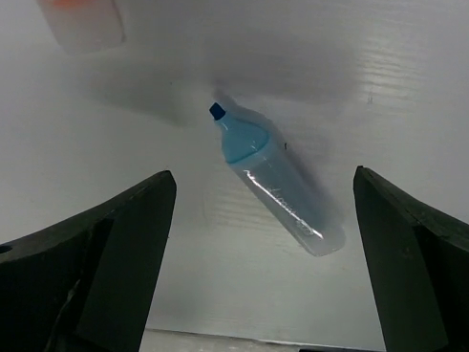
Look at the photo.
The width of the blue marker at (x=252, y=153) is two centimetres.
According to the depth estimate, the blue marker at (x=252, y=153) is sixteen centimetres from the camera.
